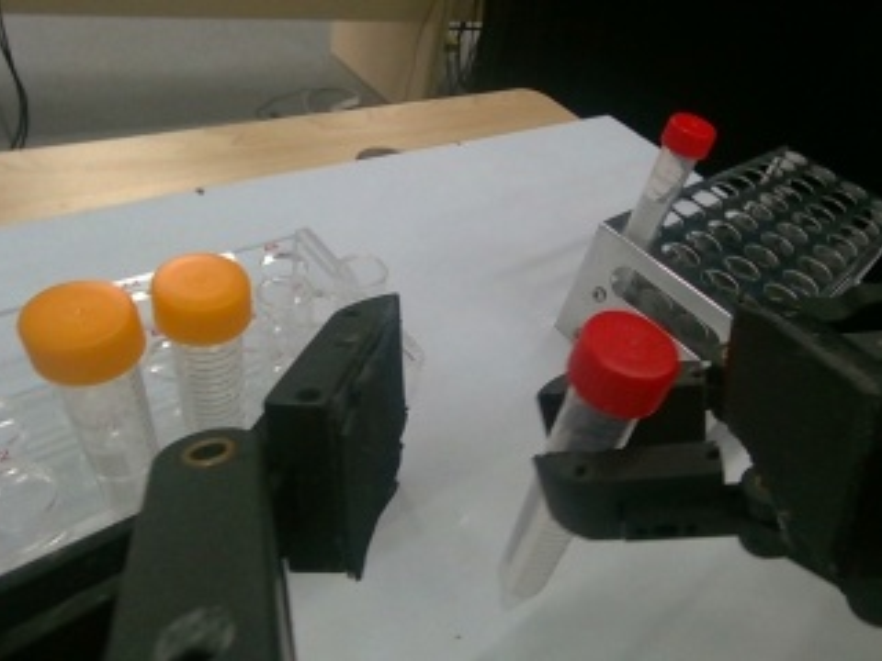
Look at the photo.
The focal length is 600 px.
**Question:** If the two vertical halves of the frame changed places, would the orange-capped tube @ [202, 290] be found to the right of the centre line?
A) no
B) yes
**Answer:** B

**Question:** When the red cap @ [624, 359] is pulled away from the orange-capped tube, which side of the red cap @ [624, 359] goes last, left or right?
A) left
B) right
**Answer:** A

